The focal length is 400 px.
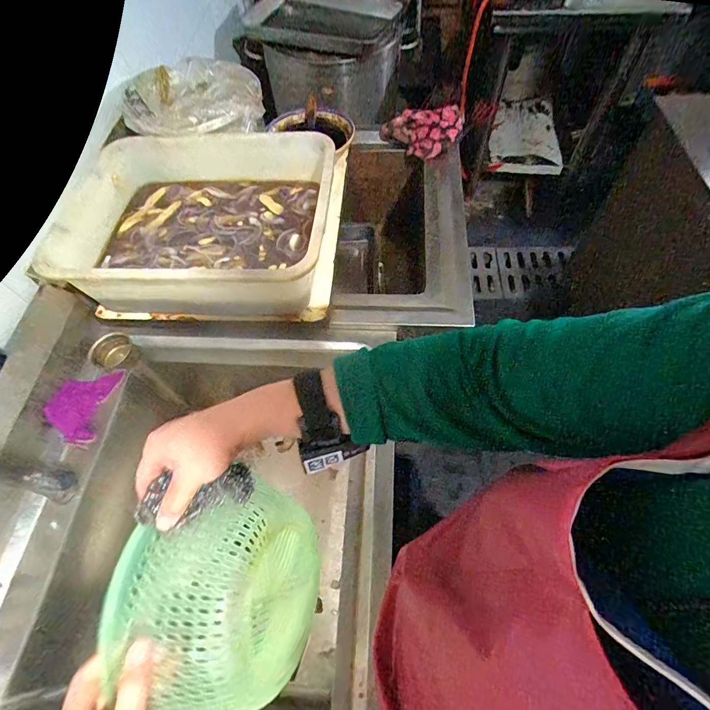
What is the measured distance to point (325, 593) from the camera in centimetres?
73.5

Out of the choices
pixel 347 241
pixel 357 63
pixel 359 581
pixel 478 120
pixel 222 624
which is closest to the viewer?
pixel 222 624

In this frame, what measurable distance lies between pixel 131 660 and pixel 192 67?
109.5cm

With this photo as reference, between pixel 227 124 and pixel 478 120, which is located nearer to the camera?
pixel 227 124

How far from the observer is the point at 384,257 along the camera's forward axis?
1179mm

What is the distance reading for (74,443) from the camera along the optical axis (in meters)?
0.643

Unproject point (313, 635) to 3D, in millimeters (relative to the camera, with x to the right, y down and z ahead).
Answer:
(-74, 493, 701)

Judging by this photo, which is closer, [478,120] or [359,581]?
[359,581]

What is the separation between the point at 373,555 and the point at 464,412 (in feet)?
1.057

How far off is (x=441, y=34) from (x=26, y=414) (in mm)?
1964

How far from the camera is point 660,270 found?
88.9 centimetres

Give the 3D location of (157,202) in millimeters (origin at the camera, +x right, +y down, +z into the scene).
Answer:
(-388, -299, 782)

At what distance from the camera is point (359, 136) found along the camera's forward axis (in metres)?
1.016

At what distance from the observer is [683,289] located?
89.3 cm

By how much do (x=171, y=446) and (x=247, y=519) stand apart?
0.333 ft

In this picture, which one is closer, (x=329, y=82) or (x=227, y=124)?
(x=227, y=124)

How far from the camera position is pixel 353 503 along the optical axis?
1.920 feet

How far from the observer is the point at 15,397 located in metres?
0.592

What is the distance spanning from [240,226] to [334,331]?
10.47 inches

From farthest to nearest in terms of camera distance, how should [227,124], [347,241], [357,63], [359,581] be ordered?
1. [357,63]
2. [347,241]
3. [227,124]
4. [359,581]

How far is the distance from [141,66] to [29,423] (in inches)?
32.19

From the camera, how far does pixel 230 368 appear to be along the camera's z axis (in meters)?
0.752

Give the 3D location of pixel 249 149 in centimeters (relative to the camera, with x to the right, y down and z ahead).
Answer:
(-20.7, -40.4, 78.1)
